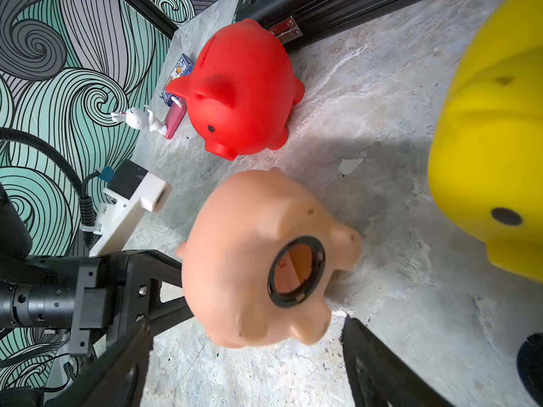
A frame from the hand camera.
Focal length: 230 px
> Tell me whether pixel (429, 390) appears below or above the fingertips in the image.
below
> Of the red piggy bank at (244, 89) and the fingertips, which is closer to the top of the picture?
the red piggy bank at (244, 89)
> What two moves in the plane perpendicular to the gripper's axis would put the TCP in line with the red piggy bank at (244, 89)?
right: 0.1 cm and up: 8.0 cm
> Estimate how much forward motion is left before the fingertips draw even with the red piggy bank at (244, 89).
around 15.1 cm
